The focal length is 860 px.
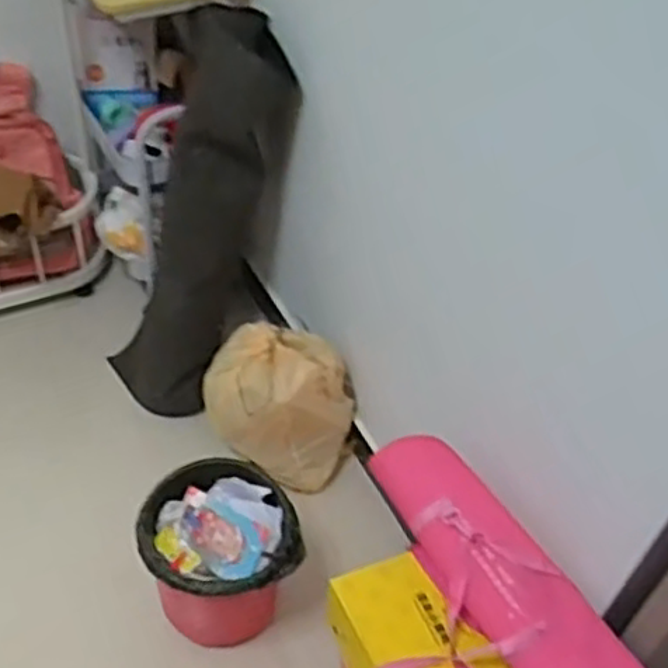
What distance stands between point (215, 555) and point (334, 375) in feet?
1.624

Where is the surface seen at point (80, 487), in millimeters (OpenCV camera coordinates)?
(-577, 350, 1907)

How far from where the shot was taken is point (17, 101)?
2081 millimetres

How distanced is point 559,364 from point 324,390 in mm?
547

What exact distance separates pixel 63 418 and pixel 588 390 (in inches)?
54.07

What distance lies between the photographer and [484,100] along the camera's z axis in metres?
1.368

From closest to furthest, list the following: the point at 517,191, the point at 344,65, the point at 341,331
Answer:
the point at 517,191, the point at 344,65, the point at 341,331

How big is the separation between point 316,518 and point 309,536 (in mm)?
47

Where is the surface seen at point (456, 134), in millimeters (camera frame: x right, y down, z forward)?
(200, -326, 1463)

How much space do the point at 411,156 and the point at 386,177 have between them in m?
0.107

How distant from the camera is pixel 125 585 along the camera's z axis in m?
1.632

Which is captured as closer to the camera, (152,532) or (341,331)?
(152,532)

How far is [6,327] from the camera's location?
223.3 cm

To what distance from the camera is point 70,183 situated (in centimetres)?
226.1

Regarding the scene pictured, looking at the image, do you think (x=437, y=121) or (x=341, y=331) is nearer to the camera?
(x=437, y=121)

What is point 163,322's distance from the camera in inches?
75.40

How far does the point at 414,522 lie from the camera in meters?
1.361

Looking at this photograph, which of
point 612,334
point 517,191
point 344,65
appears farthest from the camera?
point 344,65

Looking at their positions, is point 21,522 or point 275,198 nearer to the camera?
point 21,522

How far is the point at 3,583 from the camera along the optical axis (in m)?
1.600

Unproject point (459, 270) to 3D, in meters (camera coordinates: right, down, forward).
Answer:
(0.228, -0.115, 1.608)

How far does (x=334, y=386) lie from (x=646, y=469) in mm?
685

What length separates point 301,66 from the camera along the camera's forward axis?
1724mm
